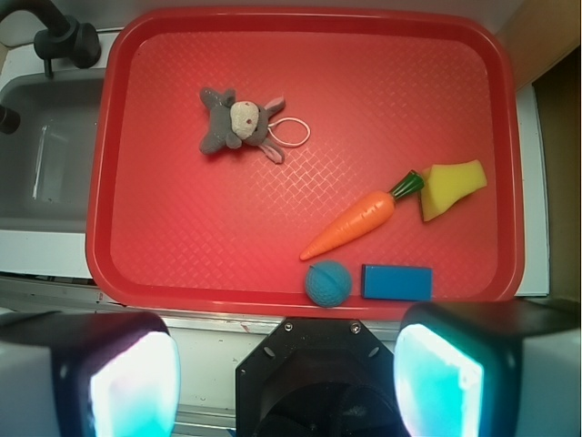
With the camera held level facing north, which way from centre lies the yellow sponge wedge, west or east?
East.

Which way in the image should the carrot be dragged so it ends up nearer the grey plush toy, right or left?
Left.

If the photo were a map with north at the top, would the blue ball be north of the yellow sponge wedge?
No.

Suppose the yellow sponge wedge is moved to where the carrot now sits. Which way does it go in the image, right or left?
Left.

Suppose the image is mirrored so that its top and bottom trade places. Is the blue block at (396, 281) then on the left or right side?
Right.

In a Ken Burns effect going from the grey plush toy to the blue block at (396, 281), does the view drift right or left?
Right.

